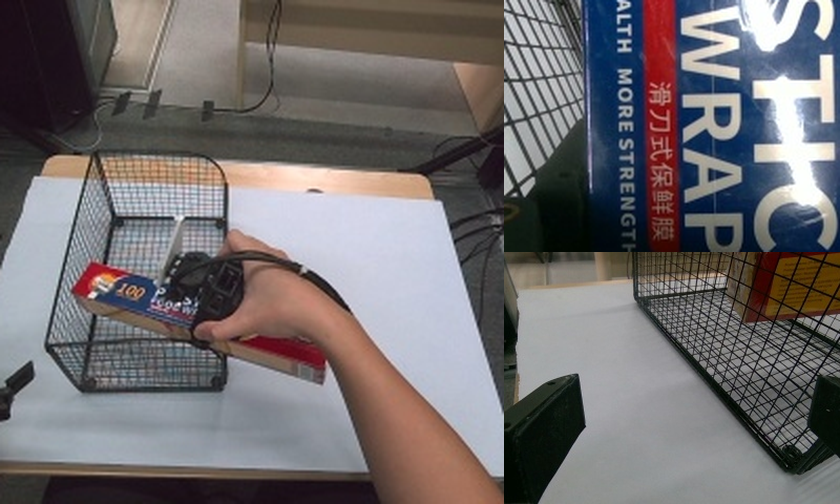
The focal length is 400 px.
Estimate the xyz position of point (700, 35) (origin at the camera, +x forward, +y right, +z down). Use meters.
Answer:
(0.069, 0.005, -0.016)

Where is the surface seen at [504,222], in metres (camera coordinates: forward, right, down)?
(0.068, -0.028, 0.016)

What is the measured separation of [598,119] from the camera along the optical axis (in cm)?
7.1

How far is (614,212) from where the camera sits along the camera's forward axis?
7.1 centimetres

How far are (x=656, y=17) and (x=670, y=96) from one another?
0.045 feet

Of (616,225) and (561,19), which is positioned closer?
(616,225)

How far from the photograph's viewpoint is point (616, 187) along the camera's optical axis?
0.071 m

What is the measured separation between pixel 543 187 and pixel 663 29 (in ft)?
0.116

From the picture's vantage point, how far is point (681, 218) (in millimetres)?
70

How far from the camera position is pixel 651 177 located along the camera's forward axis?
2.77 inches

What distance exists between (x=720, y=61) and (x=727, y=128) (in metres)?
0.012

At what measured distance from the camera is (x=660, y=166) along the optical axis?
7.0 centimetres

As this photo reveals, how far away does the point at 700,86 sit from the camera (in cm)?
6.9

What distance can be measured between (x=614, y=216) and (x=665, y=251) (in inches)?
0.43

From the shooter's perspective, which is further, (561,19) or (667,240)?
(561,19)

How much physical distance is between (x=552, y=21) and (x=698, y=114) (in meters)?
0.171

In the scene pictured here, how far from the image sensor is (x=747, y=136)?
0.226ft

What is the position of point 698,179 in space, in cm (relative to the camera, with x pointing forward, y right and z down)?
(7.0, 0.5, 0.9)

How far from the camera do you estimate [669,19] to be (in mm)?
69

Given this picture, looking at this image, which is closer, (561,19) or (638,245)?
(638,245)
